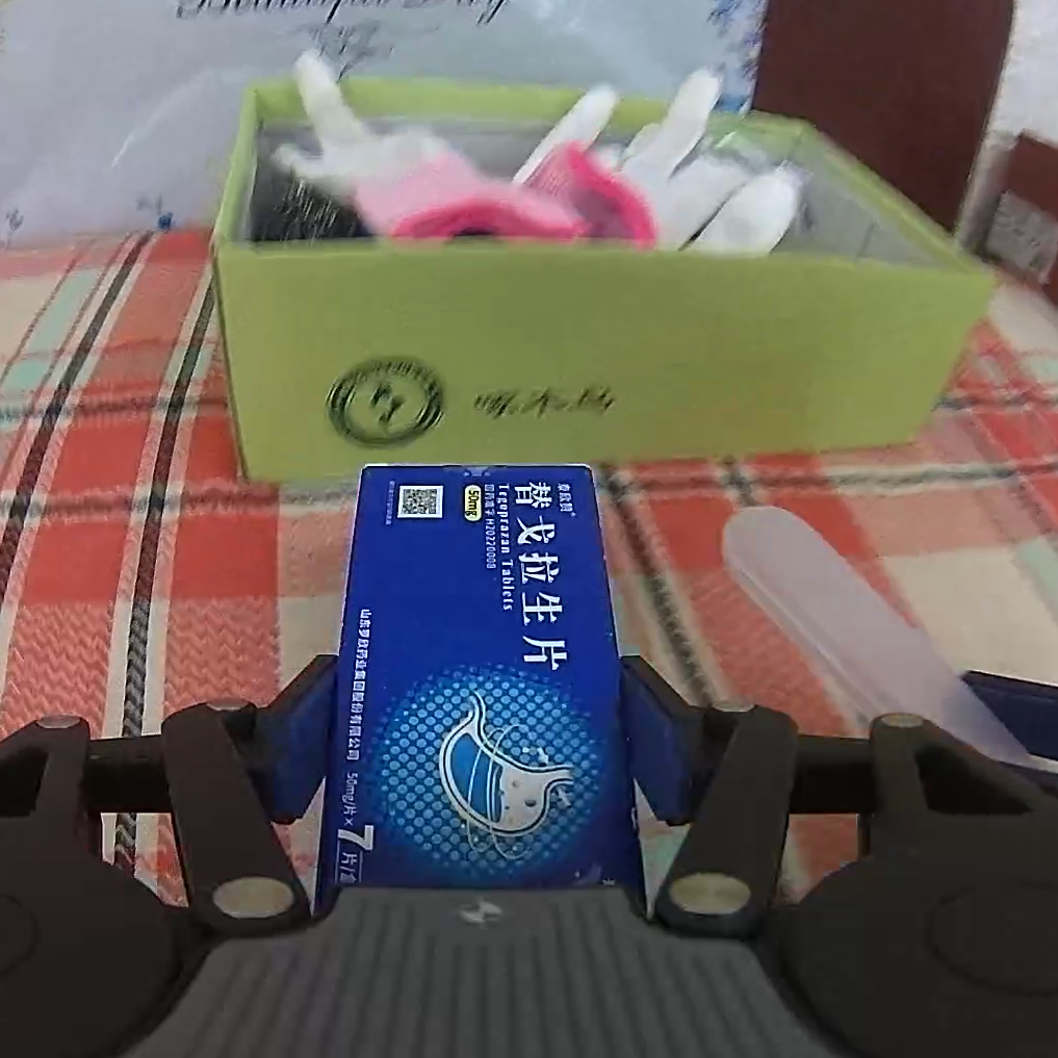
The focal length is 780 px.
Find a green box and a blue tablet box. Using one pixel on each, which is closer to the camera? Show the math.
Green box: pixel (360, 350), depth ≈ 21.5 cm
Blue tablet box: pixel (475, 758), depth ≈ 12.6 cm
Comparison: 12.6 < 21.5
Closer to the camera: blue tablet box
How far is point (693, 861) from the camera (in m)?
0.066
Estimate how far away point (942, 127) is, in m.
0.427
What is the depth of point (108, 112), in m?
0.347
